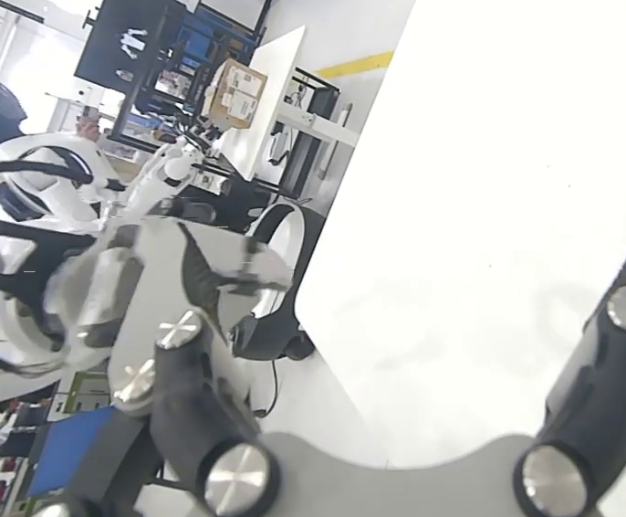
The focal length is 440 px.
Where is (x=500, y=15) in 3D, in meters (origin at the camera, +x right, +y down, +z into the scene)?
(0.194, -0.252, 0.364)

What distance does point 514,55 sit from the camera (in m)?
0.336

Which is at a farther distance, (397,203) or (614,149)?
(397,203)

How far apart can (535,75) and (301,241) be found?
1501mm

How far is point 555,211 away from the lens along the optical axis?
27.3 cm

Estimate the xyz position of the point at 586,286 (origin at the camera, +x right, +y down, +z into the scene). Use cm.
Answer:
(18.2, 1.9, 24.3)

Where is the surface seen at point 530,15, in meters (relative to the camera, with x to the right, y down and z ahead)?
(0.205, -0.231, 0.326)

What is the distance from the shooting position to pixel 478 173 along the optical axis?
35.2 centimetres

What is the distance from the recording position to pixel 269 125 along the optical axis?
4.885ft

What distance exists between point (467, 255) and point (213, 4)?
17.884 ft

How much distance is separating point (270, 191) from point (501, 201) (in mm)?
2632

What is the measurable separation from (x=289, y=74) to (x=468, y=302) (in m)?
1.327

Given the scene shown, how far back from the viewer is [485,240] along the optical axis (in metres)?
0.331

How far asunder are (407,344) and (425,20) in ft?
1.375

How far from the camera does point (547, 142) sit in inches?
11.33

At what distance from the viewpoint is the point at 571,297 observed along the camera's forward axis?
25.1 centimetres

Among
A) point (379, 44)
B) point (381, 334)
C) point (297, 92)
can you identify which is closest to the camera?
point (381, 334)

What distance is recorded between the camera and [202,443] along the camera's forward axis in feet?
0.243

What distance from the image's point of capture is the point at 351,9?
2.579 metres

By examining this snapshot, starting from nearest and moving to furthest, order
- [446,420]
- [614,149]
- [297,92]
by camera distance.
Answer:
[614,149] < [446,420] < [297,92]

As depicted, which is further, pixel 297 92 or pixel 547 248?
pixel 297 92

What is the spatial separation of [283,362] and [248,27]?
167.63 inches
